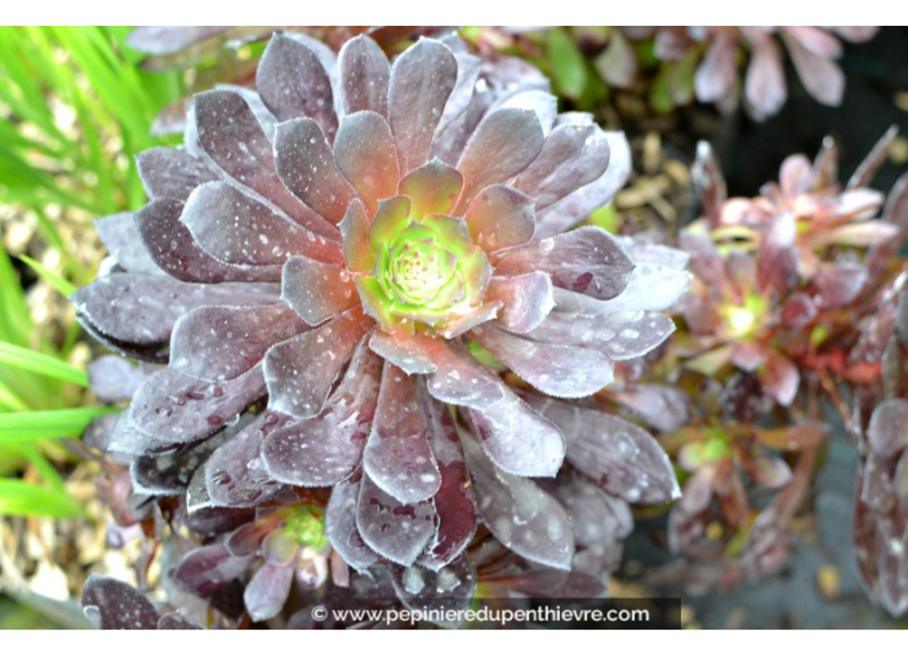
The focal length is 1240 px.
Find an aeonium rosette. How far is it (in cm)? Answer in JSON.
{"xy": [383, 303], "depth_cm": 35.1}
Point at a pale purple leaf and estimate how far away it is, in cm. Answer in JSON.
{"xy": [249, 230], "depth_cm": 32.8}
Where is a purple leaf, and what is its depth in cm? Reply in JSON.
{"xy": [156, 305], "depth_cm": 35.5}
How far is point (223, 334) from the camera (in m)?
0.328
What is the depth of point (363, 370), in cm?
34.8
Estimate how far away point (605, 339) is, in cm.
34.7
